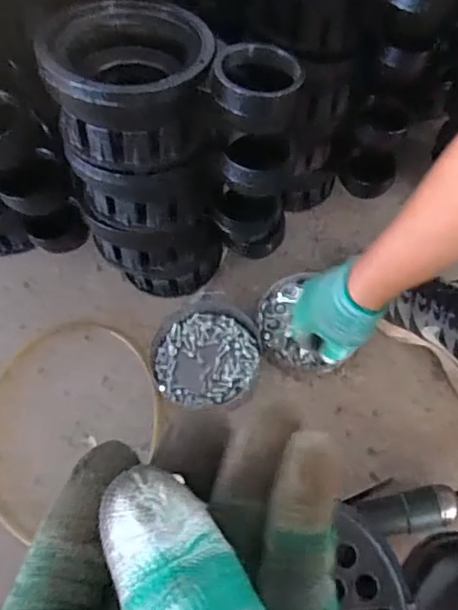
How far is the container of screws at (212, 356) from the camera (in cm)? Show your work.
Edge pixels: (151, 356), (260, 356)
Real size ~ 13.6 cm
Size in pixels = 260 - 151 = 109 px
Focal length ~ 540 px
Depth = focal length * real size / size in pixels = 540 * 13.6 / 109 = 67.4 cm
